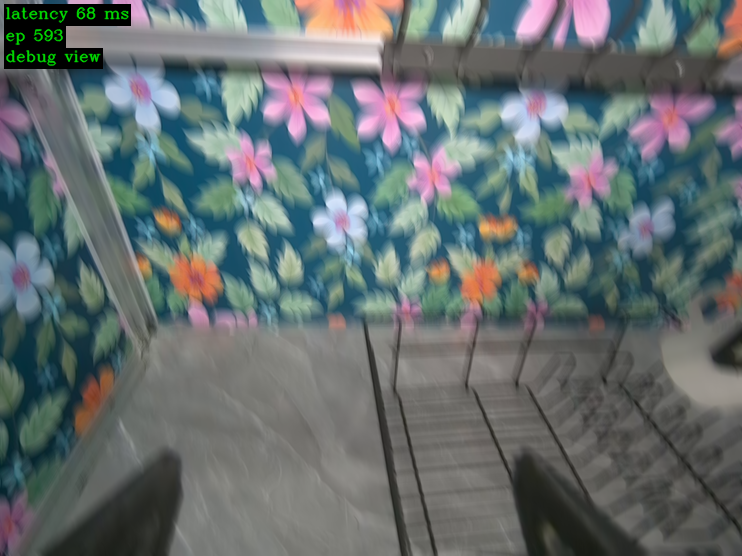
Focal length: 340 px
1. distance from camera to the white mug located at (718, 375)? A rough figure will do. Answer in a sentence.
From the lens, the white mug located at (718, 375) is about 32 cm away.
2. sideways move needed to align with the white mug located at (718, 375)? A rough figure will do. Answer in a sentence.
The off-center distance of the white mug located at (718, 375) from the gripper centerline is 36 cm to the right.
